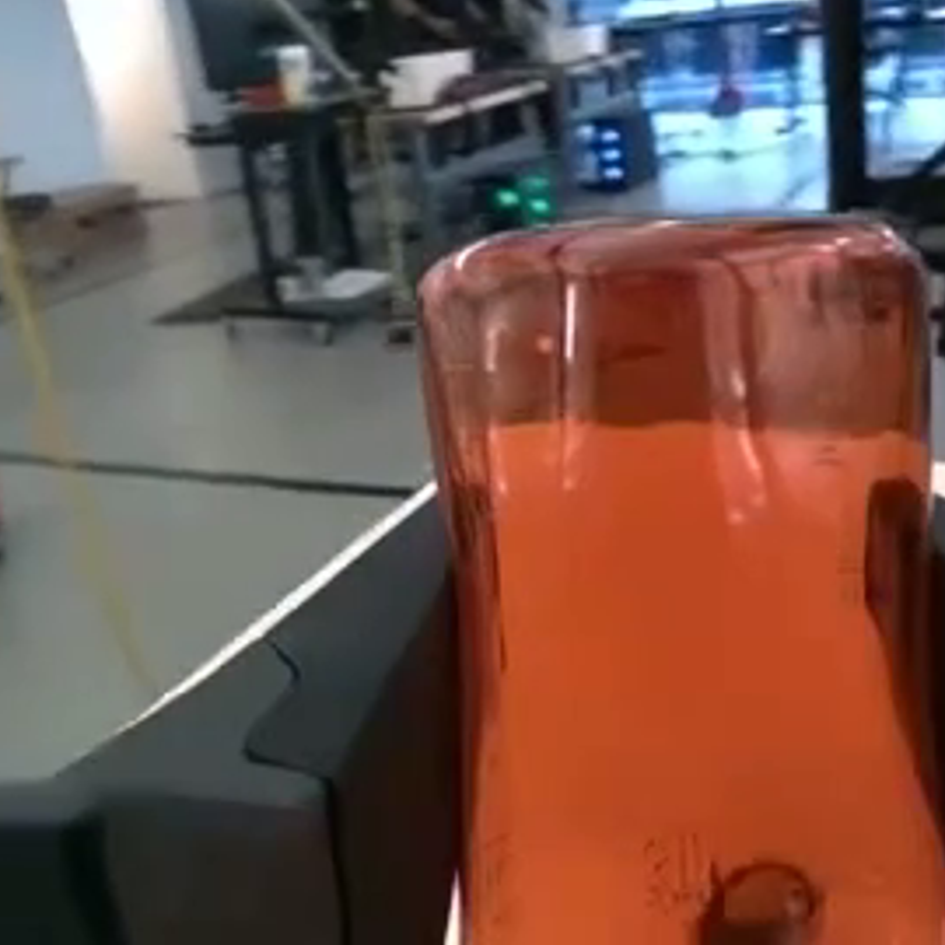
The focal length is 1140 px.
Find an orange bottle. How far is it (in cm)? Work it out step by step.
Pixel: (677, 365)
Opposite edges: (461, 596), (909, 577)
Apparent span = √((909 − 461)² + (596 − 577)²) = 448 px
Real span ≈ 3.4 cm
Distance from the camera = focal length × real span / apparent span = 1140 × 3.4 / 448 = 8.7 cm
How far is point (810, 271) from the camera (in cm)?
8.5
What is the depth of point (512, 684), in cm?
8.4
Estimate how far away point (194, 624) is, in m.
2.425
